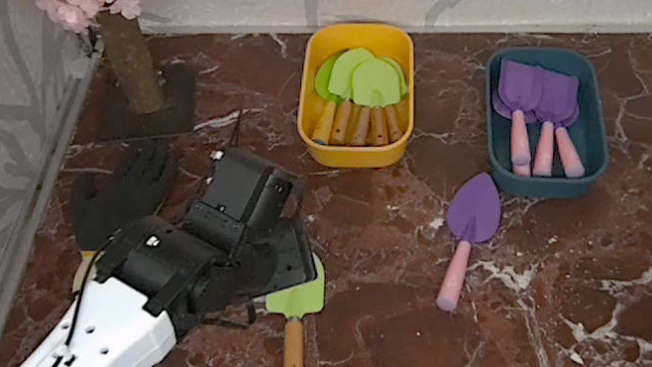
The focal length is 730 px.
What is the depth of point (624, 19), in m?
1.271
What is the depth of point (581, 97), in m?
1.116
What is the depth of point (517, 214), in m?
1.010
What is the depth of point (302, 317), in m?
0.911
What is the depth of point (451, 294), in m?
0.903
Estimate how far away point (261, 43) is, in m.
1.225
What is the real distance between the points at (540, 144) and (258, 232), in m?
0.559
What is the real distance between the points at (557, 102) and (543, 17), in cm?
20.3
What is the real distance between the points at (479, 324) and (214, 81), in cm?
56.5
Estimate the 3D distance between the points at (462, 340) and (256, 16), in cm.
65.3
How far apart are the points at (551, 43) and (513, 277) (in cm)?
43.7
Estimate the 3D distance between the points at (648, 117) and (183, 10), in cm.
78.3
